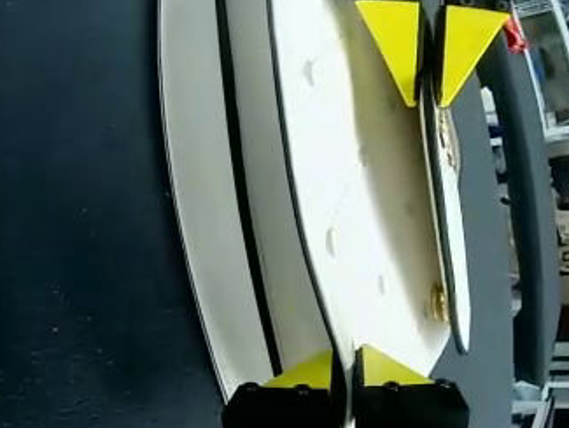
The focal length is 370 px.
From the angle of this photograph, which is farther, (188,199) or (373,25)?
(188,199)

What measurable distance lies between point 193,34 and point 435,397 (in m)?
0.148

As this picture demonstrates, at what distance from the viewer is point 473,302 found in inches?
13.55

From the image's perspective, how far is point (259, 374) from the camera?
13.9cm

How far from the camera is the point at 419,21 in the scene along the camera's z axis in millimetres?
102

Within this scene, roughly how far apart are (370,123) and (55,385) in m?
0.136

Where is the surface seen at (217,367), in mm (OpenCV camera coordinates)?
(-27, 57, 130)

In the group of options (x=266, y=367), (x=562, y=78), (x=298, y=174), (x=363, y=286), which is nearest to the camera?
(x=298, y=174)

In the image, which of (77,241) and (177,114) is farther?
(177,114)

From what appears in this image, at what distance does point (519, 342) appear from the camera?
2.970ft

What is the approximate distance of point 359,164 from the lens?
12.0 centimetres

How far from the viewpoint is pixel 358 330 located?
0.366 feet

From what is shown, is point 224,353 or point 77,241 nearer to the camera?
point 77,241

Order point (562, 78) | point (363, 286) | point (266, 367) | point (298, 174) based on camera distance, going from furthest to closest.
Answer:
point (562, 78) > point (266, 367) > point (363, 286) > point (298, 174)

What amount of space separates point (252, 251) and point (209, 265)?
19mm

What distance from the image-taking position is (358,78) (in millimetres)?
121

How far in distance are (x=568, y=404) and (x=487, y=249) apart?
10.075 feet

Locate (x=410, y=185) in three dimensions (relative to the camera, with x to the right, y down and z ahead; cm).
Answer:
(4.9, -1.1, 13.9)

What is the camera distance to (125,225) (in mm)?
114

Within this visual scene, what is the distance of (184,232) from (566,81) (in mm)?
3111

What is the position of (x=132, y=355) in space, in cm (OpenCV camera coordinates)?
(-5.2, 4.5, 10.9)

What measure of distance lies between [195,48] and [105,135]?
0.051m

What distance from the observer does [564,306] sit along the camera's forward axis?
3919 mm
